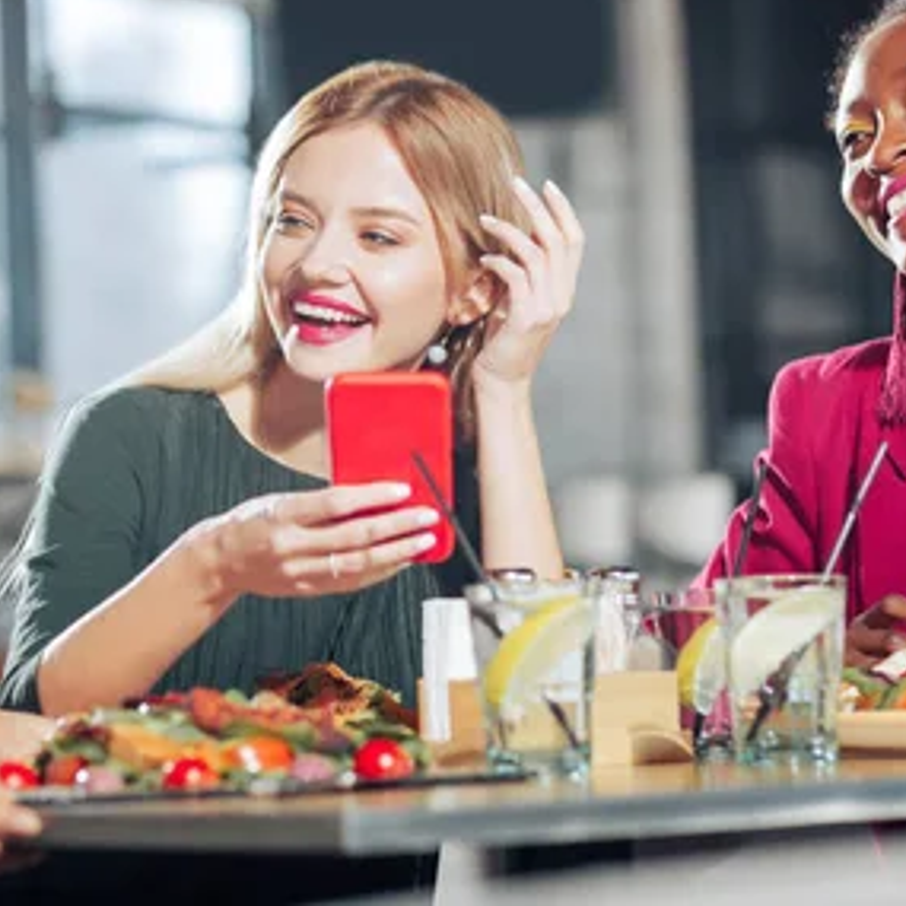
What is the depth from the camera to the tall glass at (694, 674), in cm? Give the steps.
Edge pixels: (678, 588), (678, 759)
Actual size across the line of sight ≈ 12.4 cm
Apparent size = 759 - 588 = 171 px
Focal length ≈ 2640 px
Distance from the camera = focal length · actual size / apparent size = 2640 · 12.4 / 171 = 191.4 cm
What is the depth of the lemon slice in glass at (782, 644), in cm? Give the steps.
Edge pixels: (727, 655), (843, 605)
Actual size across the line of sight ≈ 8.7 cm
Apparent size = √((843 - 727)² + (655 - 605)²) = 126 px
Distance from the camera = focal length · actual size / apparent size = 2640 · 8.7 / 126 = 182.3 cm
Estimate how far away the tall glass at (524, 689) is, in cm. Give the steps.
Edge pixels: (532, 578), (532, 773)
Actual size across the line of sight ≈ 12.8 cm
Apparent size = 773 - 578 = 195 px
Distance from the camera = focal length · actual size / apparent size = 2640 · 12.8 / 195 = 173.3 cm
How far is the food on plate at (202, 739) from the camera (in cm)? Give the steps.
Edge pixels: (27, 769), (421, 741)
Actual size across the line of sight ≈ 25.8 cm
Apparent size = √((421 - 27)² + (769 - 741)²) = 395 px
Distance from the camera = focal length · actual size / apparent size = 2640 · 25.8 / 395 = 172.4 cm
